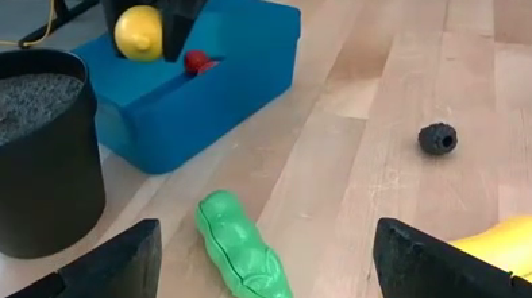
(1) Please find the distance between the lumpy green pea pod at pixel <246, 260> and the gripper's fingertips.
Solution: Roughly 123 millimetres.
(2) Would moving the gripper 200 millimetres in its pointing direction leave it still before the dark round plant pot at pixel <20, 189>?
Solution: No.
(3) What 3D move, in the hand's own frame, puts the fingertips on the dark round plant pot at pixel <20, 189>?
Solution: Move 123 millimetres to the left, 36 millimetres down and 118 millimetres forward.
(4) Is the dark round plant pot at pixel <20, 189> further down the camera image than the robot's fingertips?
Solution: No.
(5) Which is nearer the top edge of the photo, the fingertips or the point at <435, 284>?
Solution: The fingertips are closer to the top edge than the point at <435, 284>.
